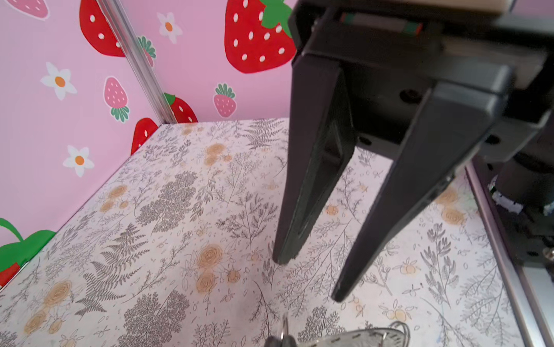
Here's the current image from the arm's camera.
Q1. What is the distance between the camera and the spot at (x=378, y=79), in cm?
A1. 10

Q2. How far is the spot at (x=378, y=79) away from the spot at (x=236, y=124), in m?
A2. 0.59

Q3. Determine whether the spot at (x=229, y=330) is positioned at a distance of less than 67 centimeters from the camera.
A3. yes

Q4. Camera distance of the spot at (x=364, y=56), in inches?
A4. 4

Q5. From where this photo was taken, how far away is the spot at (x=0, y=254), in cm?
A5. 44

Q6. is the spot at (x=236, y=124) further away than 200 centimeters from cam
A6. no

